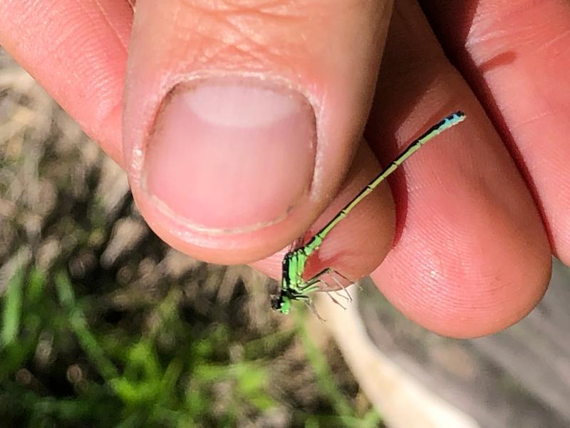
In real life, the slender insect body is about 0.9in long.
